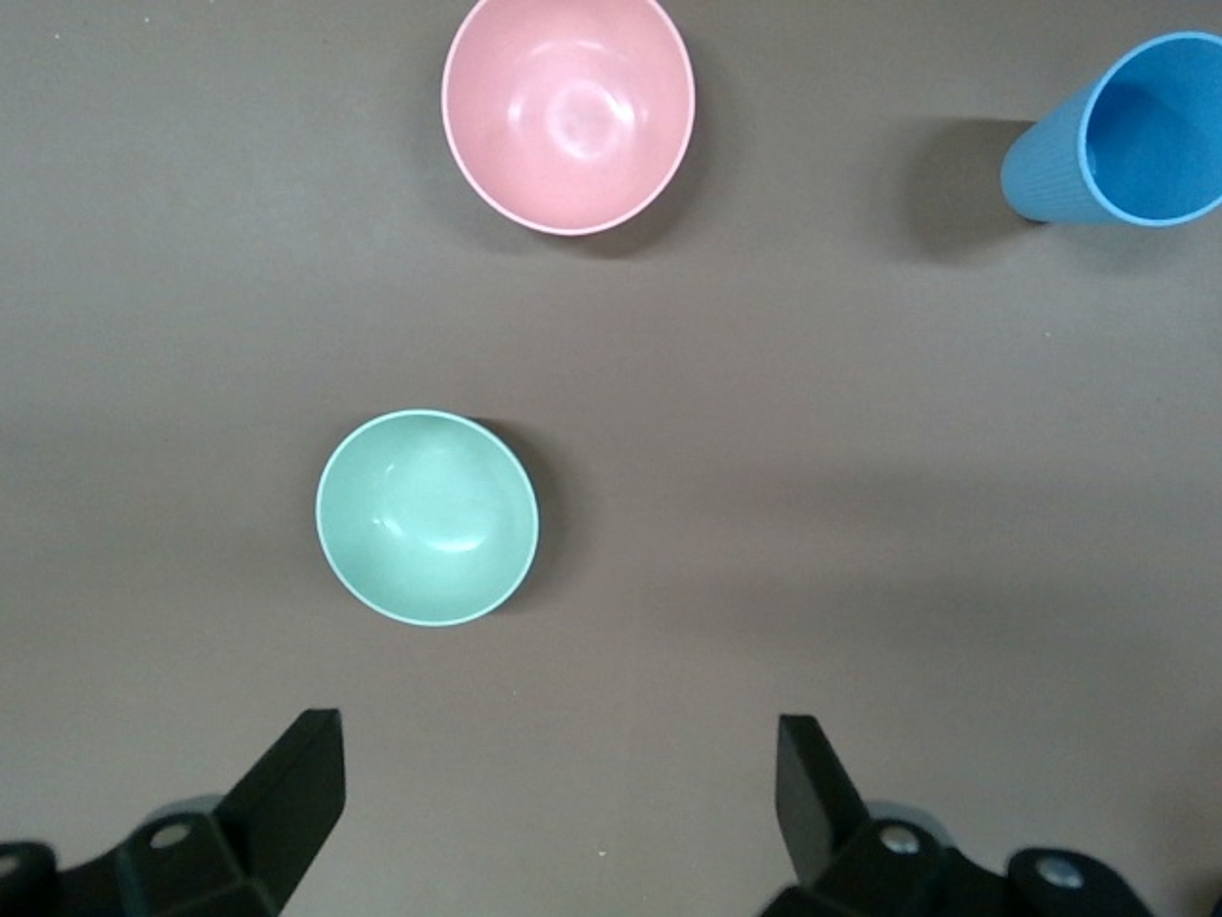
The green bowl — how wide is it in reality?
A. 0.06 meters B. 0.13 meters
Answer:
B
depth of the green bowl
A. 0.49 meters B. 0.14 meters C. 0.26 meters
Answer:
A
